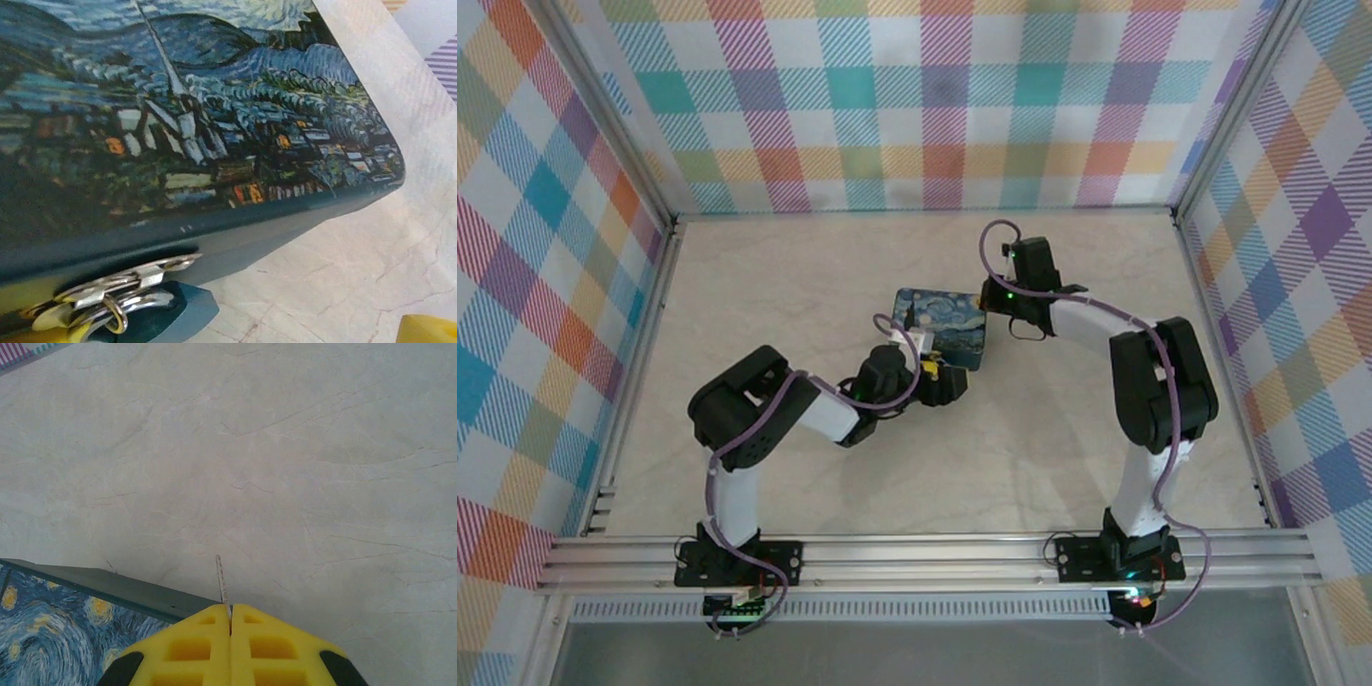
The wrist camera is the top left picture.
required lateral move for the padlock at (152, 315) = Left
